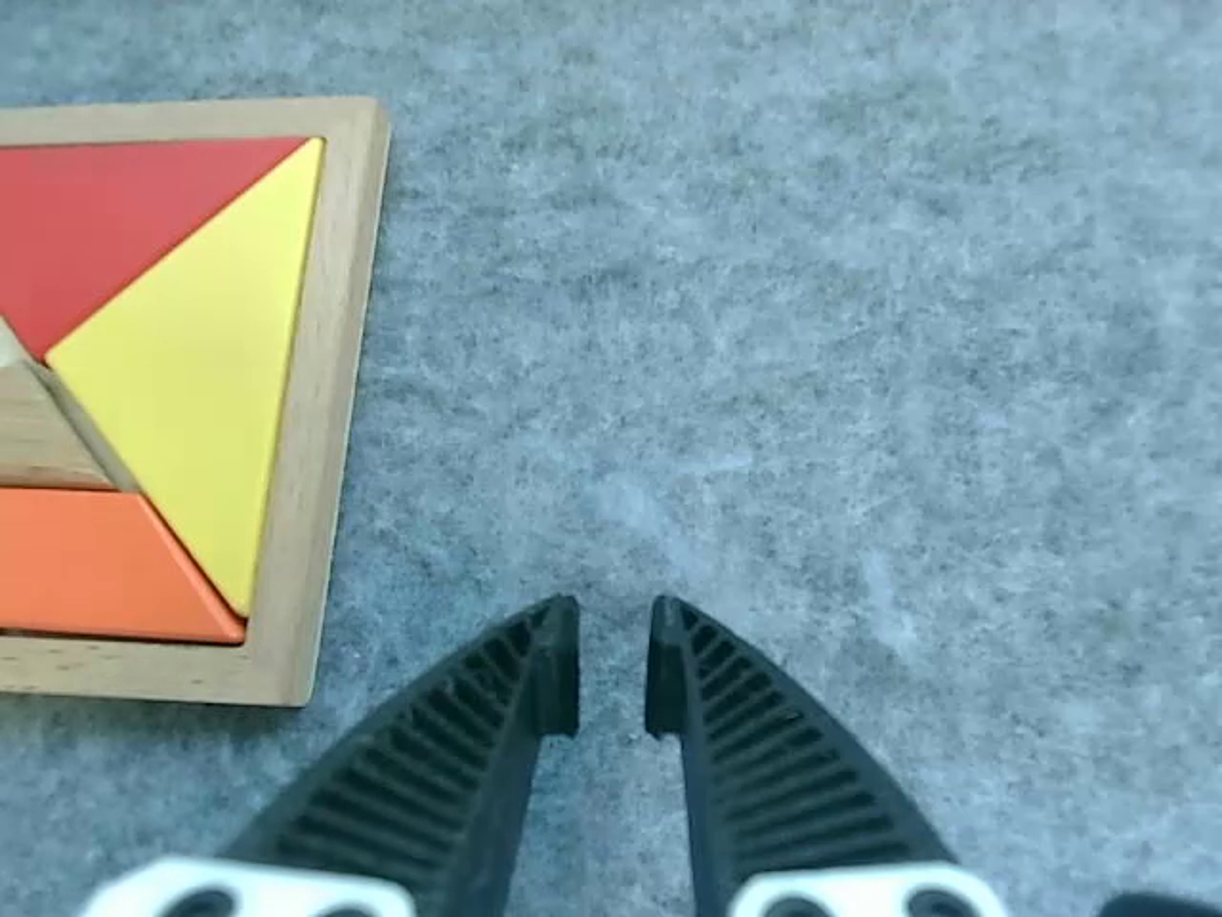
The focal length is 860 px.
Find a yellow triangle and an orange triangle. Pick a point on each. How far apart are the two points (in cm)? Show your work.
Yellow triangle: at (176, 367), depth ~ 16.2 cm
Orange triangle: at (96, 564), depth ~ 15.2 cm
Difference across the image ~ 3.7 cm
Depth difference = 16.2 - 15.2 = 1.0 cm
Total distance = sqrt(difference across the image**2 + depth difference**2) = sqrt(3.7**2 + 1.0**2) = 3.8 cm
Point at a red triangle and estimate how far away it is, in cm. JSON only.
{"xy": [90, 211], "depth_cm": 17.5}
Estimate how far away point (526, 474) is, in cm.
15.9
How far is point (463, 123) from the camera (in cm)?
18.4
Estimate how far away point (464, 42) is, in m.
0.189
